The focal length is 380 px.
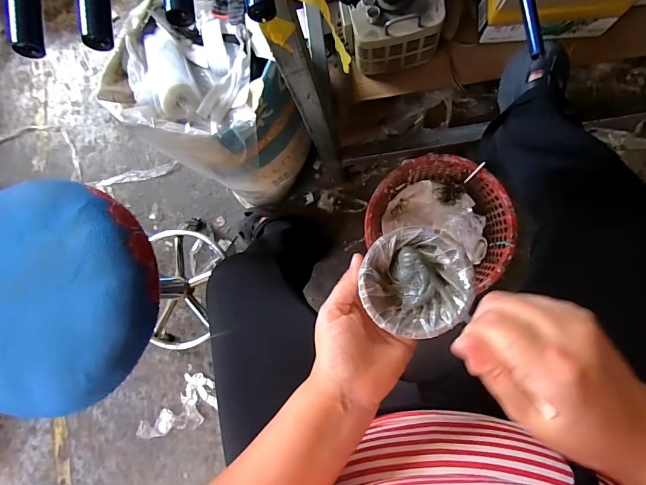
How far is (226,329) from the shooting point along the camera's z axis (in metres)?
0.512

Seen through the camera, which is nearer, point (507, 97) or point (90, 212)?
point (90, 212)

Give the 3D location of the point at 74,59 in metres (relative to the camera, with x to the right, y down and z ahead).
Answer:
(-0.748, -0.552, 1.158)

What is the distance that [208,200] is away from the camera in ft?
3.538

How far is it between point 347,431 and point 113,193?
104.6 cm

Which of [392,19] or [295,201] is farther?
[295,201]

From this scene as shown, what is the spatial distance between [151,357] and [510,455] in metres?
0.993

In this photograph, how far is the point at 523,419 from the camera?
19.2cm

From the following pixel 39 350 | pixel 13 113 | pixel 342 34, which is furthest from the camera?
pixel 13 113

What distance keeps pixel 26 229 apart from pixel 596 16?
109.6 cm

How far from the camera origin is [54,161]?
1.126 m

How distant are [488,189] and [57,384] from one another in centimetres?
77.1

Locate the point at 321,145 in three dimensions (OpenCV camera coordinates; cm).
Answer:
(-0.2, -18.2, 71.5)

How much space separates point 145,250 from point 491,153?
0.655m

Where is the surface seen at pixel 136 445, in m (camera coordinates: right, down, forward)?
(-0.510, 0.558, 1.032)

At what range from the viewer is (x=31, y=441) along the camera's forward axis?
3.418ft

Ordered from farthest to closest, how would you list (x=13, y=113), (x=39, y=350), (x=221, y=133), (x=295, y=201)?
1. (x=13, y=113)
2. (x=295, y=201)
3. (x=221, y=133)
4. (x=39, y=350)

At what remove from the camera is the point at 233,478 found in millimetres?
295

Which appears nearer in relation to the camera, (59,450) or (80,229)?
(80,229)

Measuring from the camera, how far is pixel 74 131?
1.130m

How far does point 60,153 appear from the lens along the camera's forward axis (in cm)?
112.1

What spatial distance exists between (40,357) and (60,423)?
0.744 meters

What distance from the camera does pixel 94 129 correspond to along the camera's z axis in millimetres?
1128
